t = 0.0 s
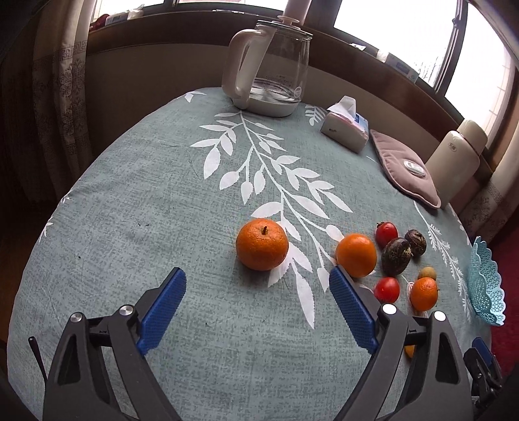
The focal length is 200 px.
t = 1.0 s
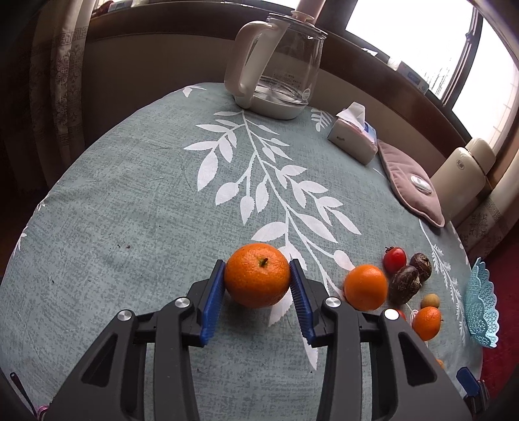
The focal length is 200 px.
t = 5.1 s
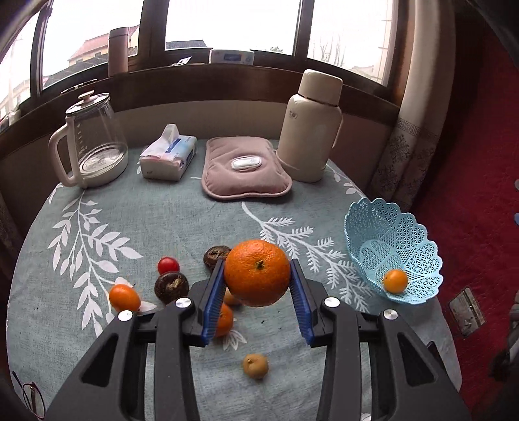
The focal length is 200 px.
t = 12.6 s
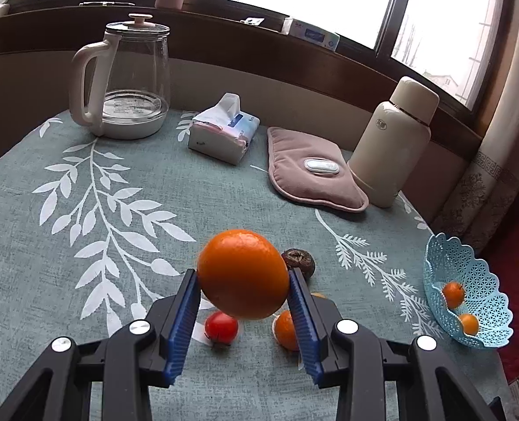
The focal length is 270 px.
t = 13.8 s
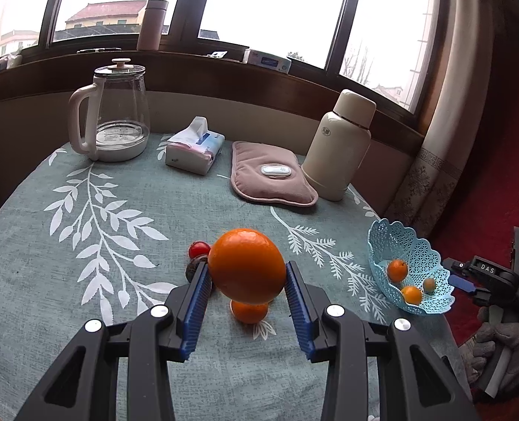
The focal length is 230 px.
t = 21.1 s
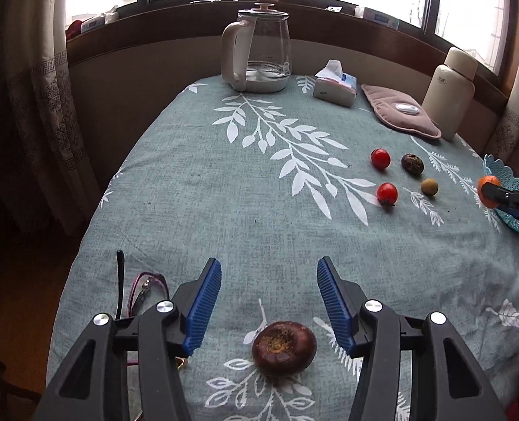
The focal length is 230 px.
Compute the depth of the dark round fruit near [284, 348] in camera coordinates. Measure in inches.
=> 4.8 inches
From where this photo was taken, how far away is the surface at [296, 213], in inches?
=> 9.0 inches
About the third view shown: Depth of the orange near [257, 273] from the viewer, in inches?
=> 3.8 inches
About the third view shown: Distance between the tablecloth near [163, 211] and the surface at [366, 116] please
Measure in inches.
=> 32.4 inches
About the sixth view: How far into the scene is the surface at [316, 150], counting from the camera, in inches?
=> 12.2 inches
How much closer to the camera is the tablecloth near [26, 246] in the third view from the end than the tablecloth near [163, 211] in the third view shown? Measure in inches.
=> 4.7 inches
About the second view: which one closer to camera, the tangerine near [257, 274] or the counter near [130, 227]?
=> The tangerine
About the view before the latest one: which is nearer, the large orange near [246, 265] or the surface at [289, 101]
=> The large orange near [246, 265]
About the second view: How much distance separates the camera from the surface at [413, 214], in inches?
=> 10.9 inches
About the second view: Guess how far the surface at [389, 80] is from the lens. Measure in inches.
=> 14.5 inches
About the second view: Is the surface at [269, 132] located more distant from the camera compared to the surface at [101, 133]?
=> No
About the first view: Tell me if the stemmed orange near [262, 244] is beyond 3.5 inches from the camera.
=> Yes
